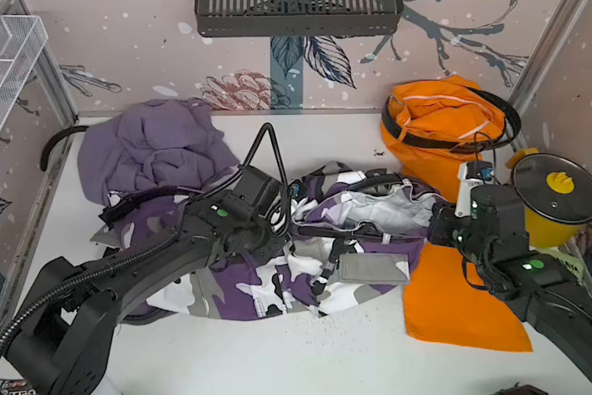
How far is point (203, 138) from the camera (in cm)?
111.2
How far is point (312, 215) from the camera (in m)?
0.855
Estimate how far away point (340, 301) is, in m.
0.844
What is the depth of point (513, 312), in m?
0.595
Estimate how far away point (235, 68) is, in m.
1.189
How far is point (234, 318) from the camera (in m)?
0.869
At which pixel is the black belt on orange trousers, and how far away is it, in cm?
(492, 142), 112.8 cm
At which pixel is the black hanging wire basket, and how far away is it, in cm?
(230, 2), 95.8 cm
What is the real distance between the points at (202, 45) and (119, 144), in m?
0.310
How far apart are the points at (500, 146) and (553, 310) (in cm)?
67.7
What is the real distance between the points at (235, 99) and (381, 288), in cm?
63.3
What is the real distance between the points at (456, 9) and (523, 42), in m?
0.213
